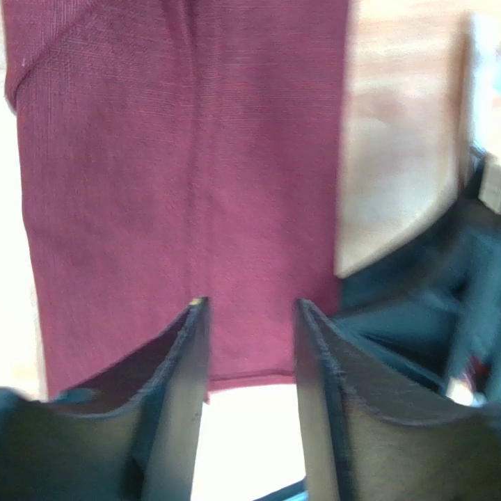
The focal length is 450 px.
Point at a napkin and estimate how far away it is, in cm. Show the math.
Pixel: (179, 156)
Edge pixels: (21, 198), (337, 198)
Size in pixels = 337 − 21 = 316 px
Physical size ≈ 17.4 cm
Depth = focal length × physical size ÷ size in pixels = 450 × 17.4 ÷ 316 = 24.8 cm
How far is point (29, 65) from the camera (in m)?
0.201
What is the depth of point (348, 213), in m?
0.285
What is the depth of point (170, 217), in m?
0.246
